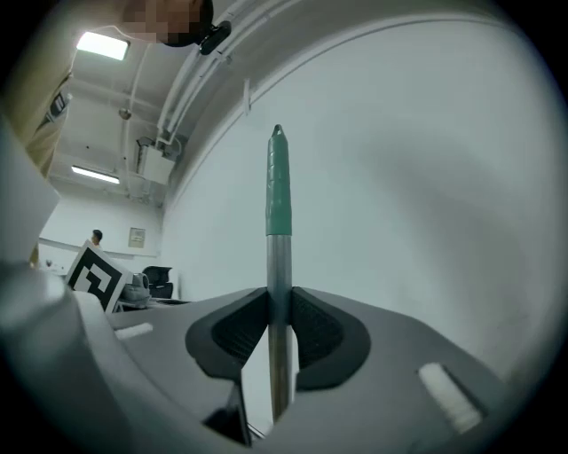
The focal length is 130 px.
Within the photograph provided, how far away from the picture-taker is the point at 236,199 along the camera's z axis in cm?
59.9

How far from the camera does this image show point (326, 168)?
33.4cm

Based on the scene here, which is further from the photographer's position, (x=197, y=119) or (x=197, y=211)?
(x=197, y=119)

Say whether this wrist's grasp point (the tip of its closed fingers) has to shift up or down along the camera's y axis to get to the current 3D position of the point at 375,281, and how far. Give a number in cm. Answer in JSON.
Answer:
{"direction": "down", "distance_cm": 6.1}

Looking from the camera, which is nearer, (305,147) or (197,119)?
(305,147)

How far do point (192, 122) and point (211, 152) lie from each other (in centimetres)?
167.3

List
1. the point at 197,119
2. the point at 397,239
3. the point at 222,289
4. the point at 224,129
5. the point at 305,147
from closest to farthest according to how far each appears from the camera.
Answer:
the point at 397,239
the point at 305,147
the point at 222,289
the point at 224,129
the point at 197,119

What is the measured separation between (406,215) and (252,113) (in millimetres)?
942

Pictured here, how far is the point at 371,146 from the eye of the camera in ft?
0.861

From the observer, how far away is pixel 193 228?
1012 mm

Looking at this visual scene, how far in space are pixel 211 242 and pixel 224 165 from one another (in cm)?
48.4

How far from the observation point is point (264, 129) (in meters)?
0.557

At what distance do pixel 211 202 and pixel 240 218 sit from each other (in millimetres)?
395

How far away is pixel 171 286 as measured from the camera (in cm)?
103.0

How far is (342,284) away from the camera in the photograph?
0.268 metres

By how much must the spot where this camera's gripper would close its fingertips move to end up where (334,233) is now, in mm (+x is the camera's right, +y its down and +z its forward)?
(123, -32, 192)

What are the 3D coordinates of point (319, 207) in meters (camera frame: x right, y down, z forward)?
(0.091, -0.045, 0.331)

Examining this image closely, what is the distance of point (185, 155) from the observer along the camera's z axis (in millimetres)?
2109

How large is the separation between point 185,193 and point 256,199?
1.509 metres

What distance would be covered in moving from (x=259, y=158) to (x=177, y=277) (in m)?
1.609

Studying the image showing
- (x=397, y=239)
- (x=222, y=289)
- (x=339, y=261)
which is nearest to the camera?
(x=397, y=239)

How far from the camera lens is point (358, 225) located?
26.6cm

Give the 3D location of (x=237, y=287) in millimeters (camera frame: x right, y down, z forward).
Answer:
(-191, 259, 504)

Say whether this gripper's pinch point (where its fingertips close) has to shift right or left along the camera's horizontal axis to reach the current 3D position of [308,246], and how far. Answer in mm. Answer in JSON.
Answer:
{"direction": "right", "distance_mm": 69}

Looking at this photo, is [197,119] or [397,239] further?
[197,119]

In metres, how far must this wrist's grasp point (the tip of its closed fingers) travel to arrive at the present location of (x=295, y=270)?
0.253

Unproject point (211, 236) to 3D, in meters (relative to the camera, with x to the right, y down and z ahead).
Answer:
(-0.423, 0.068, 0.728)
